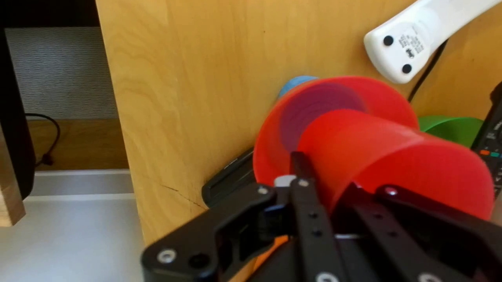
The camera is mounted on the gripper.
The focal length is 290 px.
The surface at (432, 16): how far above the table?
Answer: 3.1 centimetres
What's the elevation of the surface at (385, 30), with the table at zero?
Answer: 3.4 centimetres
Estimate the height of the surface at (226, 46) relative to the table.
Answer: 0.0 centimetres
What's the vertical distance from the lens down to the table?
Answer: 31.8 centimetres
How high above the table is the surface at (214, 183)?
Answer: 1.7 centimetres
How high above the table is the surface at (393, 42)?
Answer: 3.9 centimetres
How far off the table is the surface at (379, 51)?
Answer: 3.6 centimetres
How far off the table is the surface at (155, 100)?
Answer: 0.0 centimetres
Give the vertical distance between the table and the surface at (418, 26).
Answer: 3.5 centimetres
